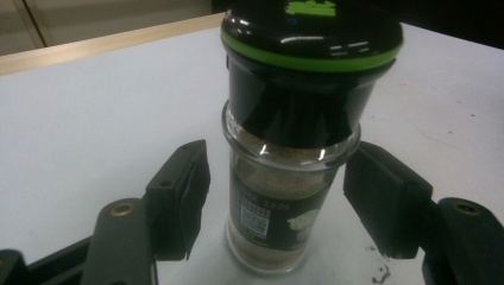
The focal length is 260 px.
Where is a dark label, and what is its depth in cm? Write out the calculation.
Location: (273, 222)
Endpoints: (231, 206), (314, 220)
Apparent size = √((314 - 231)² + (220 - 206)²) = 84 px
Actual size ≈ 3.1 cm
Distance from the camera = focal length · actual size / apparent size = 260 · 3.1 / 84 = 9.6 cm
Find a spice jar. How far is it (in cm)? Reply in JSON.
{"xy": [312, 50], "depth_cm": 4.1}
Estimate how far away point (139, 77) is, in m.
0.241
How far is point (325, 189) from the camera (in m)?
0.077
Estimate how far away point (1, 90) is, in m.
0.209
